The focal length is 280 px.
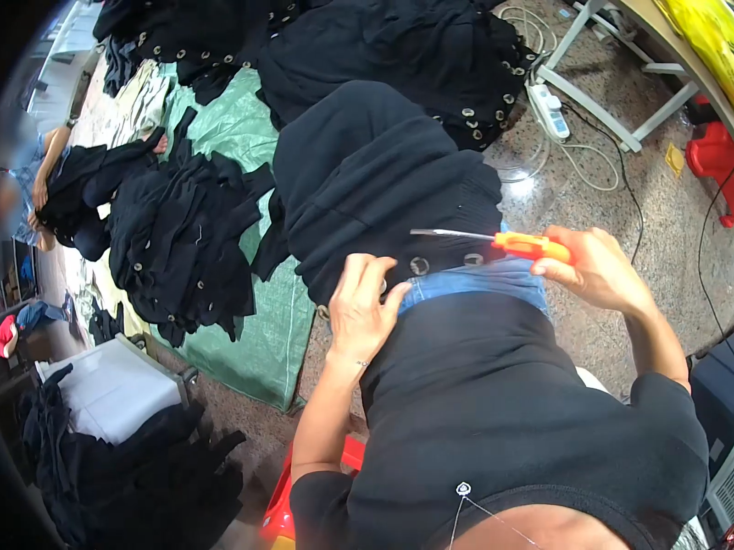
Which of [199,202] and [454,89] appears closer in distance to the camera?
[454,89]

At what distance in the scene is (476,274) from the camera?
357 mm

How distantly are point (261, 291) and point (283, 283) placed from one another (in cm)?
9.6

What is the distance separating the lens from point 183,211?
673mm

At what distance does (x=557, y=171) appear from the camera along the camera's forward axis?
0.594m

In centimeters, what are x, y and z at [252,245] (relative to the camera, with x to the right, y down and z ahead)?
(-36.9, -9.5, 84.9)

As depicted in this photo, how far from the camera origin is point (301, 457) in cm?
32.5

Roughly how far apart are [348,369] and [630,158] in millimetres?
936

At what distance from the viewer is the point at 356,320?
31.1 cm

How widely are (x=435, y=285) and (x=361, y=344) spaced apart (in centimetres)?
12.8

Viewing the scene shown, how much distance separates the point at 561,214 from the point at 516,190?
0.151m

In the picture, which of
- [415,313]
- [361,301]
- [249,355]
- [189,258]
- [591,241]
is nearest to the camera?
[591,241]

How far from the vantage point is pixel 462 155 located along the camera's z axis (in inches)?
13.00

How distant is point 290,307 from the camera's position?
2.887 feet

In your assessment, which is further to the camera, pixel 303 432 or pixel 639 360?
pixel 303 432

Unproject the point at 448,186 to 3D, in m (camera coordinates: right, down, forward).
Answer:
(0.100, -0.112, 0.331)

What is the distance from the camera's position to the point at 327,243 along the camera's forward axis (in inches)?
14.91

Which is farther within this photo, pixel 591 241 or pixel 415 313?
pixel 415 313

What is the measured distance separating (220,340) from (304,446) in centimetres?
81.5

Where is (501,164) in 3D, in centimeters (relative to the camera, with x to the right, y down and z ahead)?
(34.7, -29.7, 64.2)

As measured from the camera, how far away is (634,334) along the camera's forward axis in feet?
0.675

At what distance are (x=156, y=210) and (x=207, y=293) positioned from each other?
0.303m

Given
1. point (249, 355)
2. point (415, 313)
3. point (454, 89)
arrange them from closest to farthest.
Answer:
point (415, 313) → point (454, 89) → point (249, 355)
